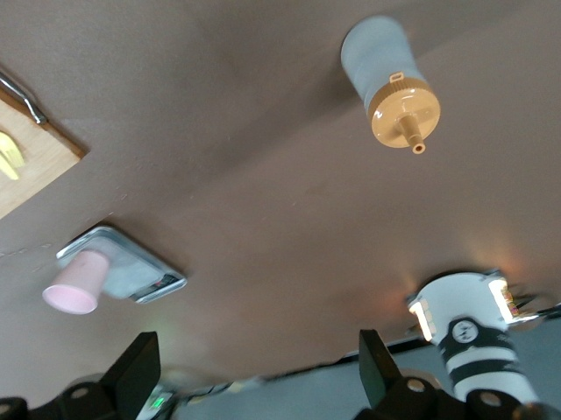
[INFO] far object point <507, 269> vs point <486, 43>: point <507, 269>
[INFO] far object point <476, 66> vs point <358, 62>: point <476, 66>
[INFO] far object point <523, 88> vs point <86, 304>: point <86, 304>
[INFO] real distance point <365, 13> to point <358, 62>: 7 cm
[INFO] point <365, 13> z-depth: 36 cm
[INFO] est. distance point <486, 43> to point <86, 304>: 66 cm
